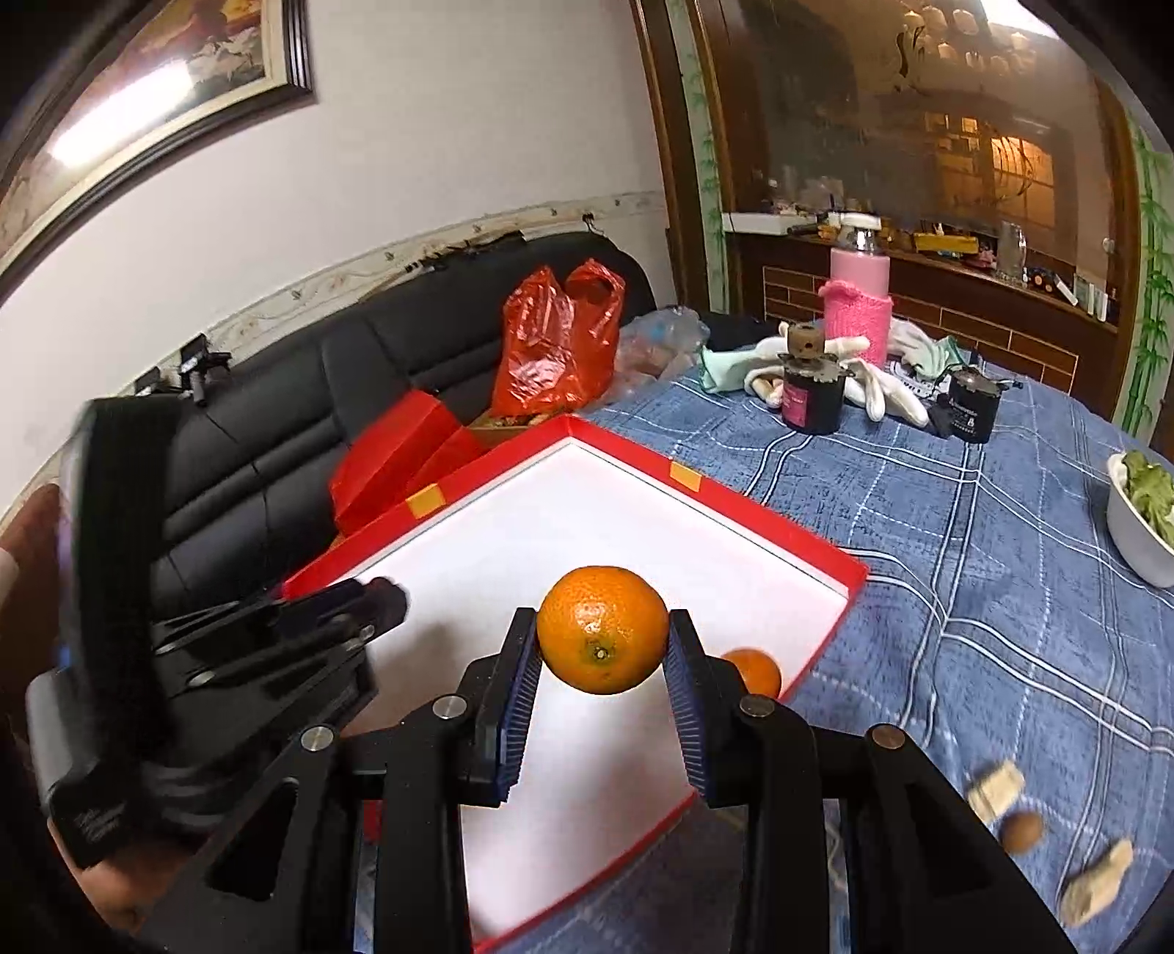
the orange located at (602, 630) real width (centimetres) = 3.2
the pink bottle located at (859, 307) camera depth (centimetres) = 37.9
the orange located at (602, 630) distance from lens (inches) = 4.0
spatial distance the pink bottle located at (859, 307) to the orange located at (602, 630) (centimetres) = 45.0
